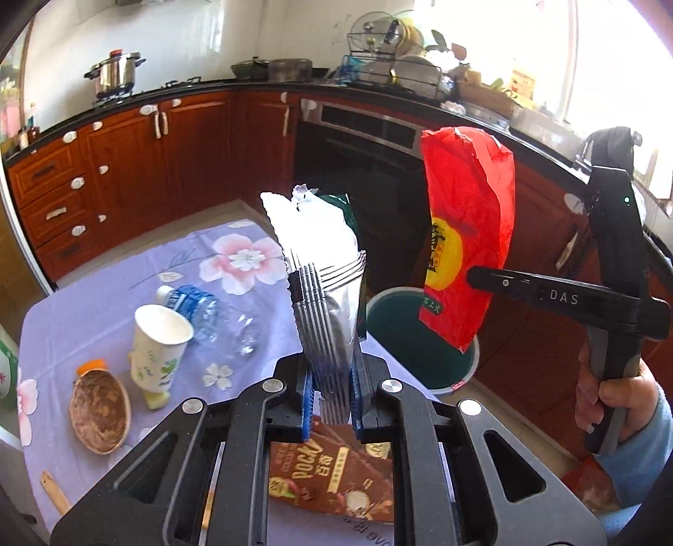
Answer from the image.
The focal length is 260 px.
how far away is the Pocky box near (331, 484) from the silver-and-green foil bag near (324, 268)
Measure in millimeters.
Approximately 218 millimeters
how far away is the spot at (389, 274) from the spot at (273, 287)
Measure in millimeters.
Approximately 533 millimeters
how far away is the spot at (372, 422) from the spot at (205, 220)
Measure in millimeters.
Approximately 1481 millimeters
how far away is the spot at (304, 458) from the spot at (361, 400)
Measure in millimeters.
Approximately 189 millimeters
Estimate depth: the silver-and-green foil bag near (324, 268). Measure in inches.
Approximately 3 inches
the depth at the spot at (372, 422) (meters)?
Approximately 0.06 meters
